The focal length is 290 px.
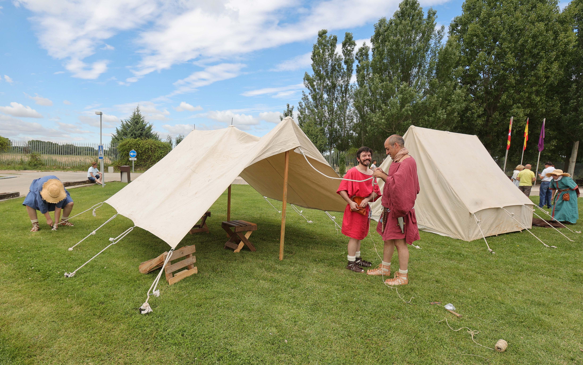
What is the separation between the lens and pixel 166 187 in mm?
4273

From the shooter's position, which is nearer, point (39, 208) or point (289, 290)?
point (289, 290)

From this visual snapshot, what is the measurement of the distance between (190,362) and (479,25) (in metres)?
25.0

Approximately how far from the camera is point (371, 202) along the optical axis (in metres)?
3.99

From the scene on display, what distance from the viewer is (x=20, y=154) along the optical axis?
20.7 metres

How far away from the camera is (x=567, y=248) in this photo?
5.40 metres

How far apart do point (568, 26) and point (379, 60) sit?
1129 cm

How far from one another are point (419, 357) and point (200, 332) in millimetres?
1843

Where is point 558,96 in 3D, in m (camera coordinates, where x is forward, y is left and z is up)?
(19.59, -18.03, 5.82)

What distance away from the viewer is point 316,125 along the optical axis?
2281 centimetres

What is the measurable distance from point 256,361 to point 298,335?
1.54 feet

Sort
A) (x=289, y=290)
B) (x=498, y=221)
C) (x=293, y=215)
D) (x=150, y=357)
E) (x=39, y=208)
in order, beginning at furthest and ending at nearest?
(x=293, y=215)
(x=498, y=221)
(x=39, y=208)
(x=289, y=290)
(x=150, y=357)

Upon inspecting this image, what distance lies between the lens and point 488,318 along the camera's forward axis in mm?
2947

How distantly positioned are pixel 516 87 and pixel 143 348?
78.1 feet

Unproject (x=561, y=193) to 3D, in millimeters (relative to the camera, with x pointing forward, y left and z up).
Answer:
(7379, -6873, -277)

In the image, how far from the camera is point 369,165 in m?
4.00

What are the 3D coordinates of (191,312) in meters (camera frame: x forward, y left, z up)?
(2.83, 0.97, -1.27)

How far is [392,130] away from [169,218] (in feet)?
59.2

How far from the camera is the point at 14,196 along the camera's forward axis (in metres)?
8.72

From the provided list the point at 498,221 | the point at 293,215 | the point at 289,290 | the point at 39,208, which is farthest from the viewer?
the point at 293,215

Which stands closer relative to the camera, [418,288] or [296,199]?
[418,288]

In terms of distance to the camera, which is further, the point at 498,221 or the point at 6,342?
the point at 498,221

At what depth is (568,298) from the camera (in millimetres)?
3412
